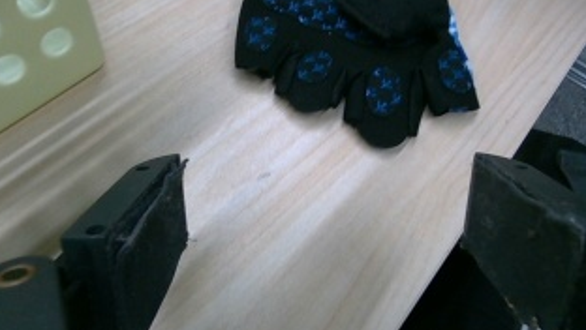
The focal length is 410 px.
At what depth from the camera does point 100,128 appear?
12.8cm

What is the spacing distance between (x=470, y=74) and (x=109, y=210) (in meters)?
0.133

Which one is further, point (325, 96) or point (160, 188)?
point (325, 96)

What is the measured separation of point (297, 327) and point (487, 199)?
0.058 meters

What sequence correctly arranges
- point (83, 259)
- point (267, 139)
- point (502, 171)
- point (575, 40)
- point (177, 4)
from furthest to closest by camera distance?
1. point (575, 40)
2. point (177, 4)
3. point (267, 139)
4. point (502, 171)
5. point (83, 259)

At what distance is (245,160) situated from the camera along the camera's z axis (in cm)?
13.0

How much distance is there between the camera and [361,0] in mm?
155

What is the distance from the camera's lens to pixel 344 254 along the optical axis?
120 mm

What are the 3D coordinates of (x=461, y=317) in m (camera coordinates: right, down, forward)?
(0.082, 0.075, 0.201)

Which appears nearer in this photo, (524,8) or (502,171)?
(502,171)

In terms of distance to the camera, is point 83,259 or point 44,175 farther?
point 44,175

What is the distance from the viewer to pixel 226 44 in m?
0.153

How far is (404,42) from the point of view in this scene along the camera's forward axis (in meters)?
0.156

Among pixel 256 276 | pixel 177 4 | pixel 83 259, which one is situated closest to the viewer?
pixel 83 259

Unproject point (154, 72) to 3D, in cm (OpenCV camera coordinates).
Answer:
(-4.9, -3.3, 14.2)

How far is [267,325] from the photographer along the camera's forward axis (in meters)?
0.108

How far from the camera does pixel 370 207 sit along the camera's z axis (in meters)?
0.129

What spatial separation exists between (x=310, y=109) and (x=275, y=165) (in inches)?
0.94

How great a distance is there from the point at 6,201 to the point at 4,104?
0.028m

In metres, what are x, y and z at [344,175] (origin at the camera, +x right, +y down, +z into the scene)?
(0.017, 0.003, 0.133)

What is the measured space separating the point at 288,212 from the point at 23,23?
0.088m

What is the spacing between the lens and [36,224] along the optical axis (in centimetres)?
11.2

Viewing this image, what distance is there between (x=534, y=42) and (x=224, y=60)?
0.449ft
